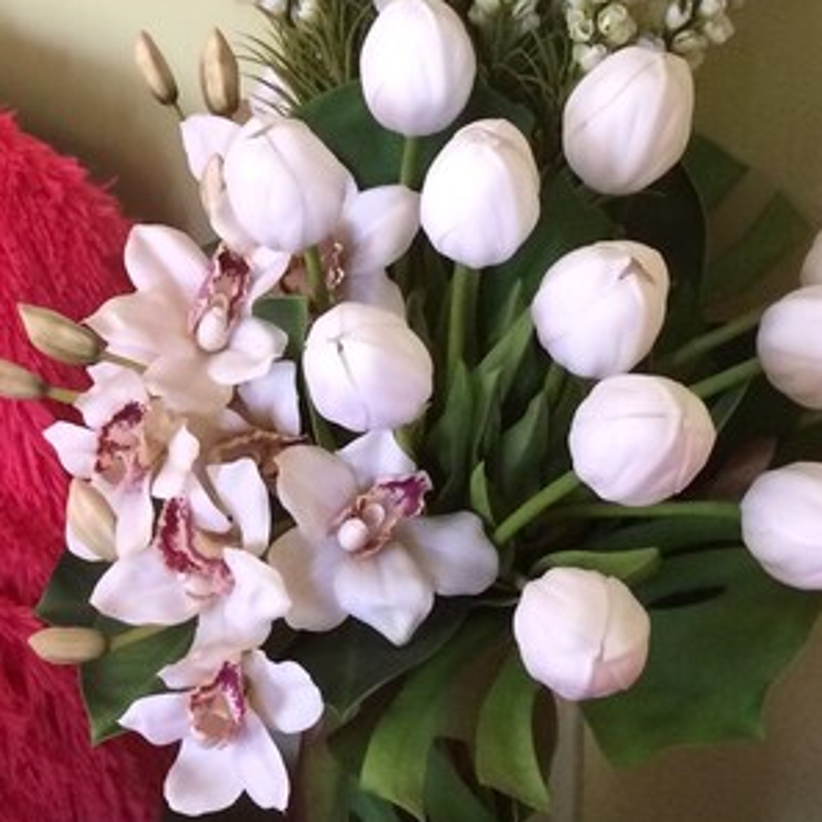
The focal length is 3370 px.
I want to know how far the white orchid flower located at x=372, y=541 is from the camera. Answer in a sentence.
That's 5.2 feet.
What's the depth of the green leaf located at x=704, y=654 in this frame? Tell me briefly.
Maybe 5.4 feet.
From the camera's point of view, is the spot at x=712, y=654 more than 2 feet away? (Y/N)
Y
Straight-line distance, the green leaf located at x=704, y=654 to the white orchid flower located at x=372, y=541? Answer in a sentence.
They're about 0.6 feet apart.
